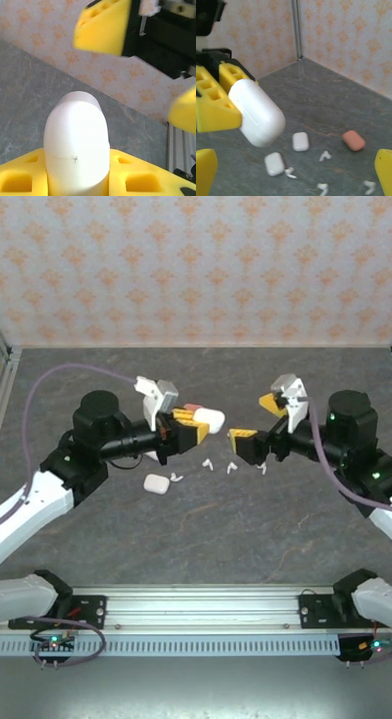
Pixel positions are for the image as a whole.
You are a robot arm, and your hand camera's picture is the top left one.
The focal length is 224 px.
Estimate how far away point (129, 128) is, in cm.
62.2
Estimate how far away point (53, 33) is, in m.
0.76
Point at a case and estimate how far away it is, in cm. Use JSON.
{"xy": [75, 129], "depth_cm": 6.6}
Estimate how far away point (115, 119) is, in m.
0.63
